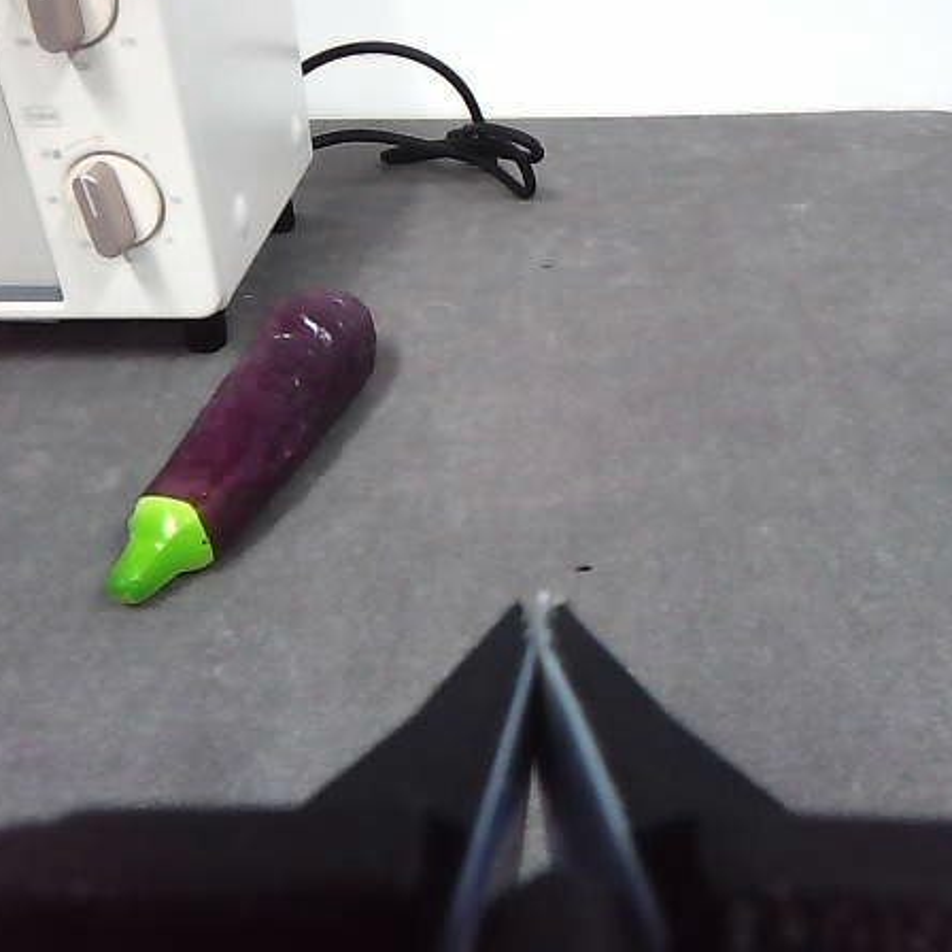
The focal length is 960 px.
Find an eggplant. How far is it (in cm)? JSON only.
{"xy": [253, 436], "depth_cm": 32.8}
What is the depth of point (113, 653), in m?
0.283
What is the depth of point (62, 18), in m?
0.329
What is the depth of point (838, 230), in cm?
56.6
